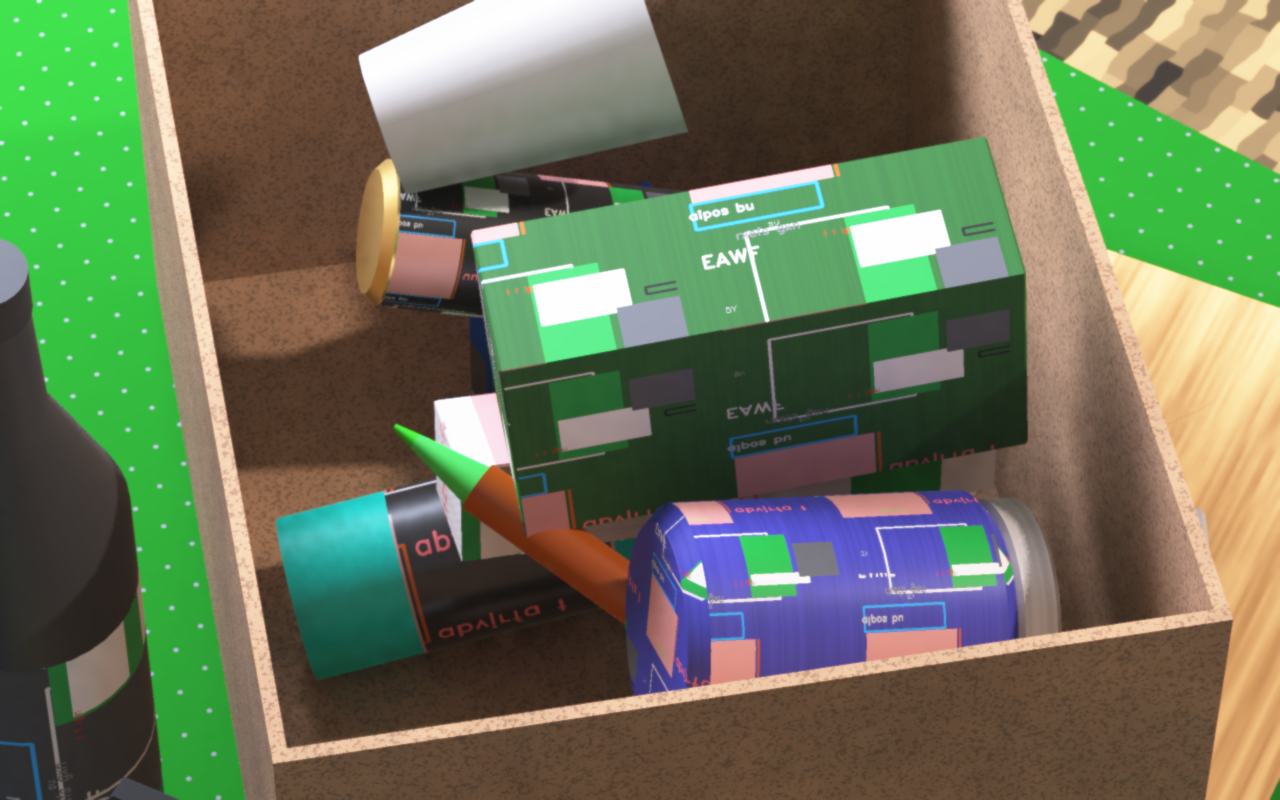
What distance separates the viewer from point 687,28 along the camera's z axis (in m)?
1.857

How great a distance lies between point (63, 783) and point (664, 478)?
22.6 centimetres

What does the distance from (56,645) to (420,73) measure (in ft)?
0.817

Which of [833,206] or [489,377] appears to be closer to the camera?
[833,206]

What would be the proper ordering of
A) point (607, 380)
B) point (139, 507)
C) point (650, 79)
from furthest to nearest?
point (139, 507)
point (650, 79)
point (607, 380)

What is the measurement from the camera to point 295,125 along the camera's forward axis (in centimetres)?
185.6

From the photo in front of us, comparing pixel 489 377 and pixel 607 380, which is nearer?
pixel 607 380

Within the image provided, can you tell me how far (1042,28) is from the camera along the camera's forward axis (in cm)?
291.1

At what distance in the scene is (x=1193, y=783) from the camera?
5.228 ft

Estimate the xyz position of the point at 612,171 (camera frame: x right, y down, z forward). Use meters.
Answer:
(-0.011, -0.088, 1.909)

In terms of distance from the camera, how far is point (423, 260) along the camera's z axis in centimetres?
174.8

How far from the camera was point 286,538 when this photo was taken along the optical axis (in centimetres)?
175.3

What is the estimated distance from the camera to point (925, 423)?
164.5 centimetres

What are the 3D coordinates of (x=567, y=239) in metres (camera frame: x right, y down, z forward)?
(-0.024, -0.052, 1.611)

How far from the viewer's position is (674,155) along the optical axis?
1908 mm

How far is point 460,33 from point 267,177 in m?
0.186

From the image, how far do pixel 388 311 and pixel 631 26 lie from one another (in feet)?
0.804
